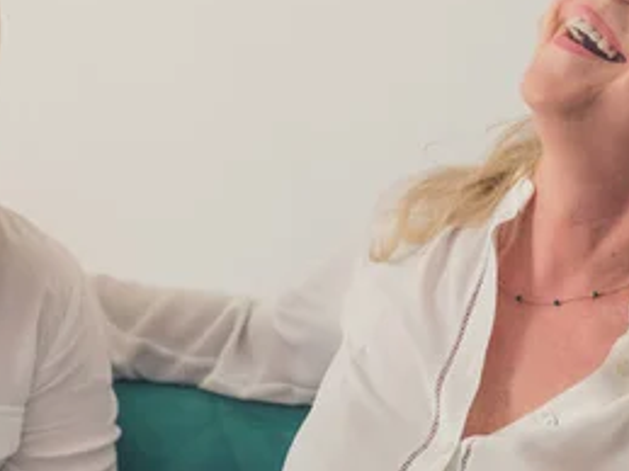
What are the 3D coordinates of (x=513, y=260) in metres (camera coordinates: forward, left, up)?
(1.71, -0.19, -0.02)

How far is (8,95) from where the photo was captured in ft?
7.33

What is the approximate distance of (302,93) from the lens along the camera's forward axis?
208 cm

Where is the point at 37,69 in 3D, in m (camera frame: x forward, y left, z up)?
(2.22, 0.35, 0.21)

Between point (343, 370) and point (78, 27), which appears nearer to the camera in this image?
point (343, 370)

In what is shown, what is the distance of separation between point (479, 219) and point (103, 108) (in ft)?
2.08

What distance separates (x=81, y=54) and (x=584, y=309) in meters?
0.82

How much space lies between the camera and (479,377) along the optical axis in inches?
64.0

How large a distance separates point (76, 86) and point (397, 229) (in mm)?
605

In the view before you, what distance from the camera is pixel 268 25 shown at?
2.09m

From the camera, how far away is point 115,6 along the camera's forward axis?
7.10 feet

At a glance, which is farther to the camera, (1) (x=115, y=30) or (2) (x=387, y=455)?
(1) (x=115, y=30)

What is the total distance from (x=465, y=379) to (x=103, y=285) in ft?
1.58

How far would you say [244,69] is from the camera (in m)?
2.11

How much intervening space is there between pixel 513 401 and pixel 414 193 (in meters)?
0.28

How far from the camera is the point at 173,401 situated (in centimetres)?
187

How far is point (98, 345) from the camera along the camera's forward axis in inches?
69.7

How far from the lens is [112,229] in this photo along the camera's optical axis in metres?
2.22

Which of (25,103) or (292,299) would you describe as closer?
(292,299)

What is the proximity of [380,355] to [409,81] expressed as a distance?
1.49 feet

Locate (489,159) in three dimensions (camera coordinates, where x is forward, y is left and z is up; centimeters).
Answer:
(182, -18, 8)
